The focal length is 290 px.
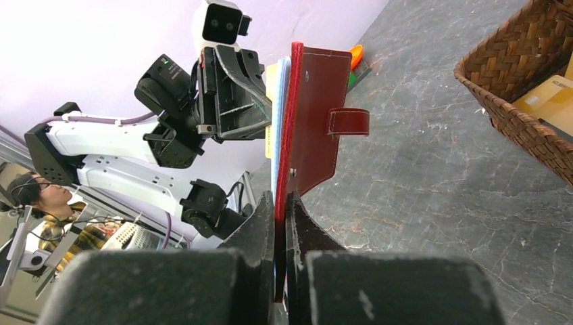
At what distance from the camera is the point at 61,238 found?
80.7 cm

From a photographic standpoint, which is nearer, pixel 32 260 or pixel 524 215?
pixel 524 215

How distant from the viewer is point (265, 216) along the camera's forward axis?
0.350 feet

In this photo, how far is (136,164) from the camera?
54.7 centimetres

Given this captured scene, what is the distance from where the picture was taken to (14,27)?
0.661 metres

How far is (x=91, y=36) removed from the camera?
0.697m

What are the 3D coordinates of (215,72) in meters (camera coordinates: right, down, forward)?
(-0.075, -0.098, 0.315)

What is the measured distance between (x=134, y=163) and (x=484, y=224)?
0.546 meters

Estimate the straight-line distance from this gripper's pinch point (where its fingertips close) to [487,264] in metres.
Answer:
0.191

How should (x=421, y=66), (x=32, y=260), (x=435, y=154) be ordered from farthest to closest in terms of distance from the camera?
(x=32, y=260) → (x=421, y=66) → (x=435, y=154)

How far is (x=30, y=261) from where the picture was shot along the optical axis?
788mm

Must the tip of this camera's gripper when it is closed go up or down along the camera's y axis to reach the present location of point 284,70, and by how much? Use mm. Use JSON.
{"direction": "up", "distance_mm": 49}

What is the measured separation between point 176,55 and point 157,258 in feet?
2.674

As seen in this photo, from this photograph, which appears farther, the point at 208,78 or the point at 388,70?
the point at 388,70

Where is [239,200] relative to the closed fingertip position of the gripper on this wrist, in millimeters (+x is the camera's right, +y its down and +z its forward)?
(-112, 76, 579)

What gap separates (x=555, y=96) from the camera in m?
0.248

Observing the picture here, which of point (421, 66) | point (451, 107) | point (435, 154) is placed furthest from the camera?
point (421, 66)

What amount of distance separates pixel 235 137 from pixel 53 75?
2.195 feet

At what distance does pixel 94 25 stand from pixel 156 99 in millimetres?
509

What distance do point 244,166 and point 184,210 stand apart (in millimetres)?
375

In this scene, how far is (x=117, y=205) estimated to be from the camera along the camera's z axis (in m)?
0.822

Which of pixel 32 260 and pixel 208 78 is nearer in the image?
pixel 208 78

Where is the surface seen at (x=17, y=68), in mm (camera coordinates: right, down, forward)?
(-632, -225, 685)

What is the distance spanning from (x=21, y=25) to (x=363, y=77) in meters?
0.780

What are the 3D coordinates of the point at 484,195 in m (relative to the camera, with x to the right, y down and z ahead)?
(0.181, 0.029, 0.263)

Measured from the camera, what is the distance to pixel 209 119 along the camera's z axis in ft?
1.054

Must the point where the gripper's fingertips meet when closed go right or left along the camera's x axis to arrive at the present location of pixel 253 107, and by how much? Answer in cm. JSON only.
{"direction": "left", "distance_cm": 2.9}
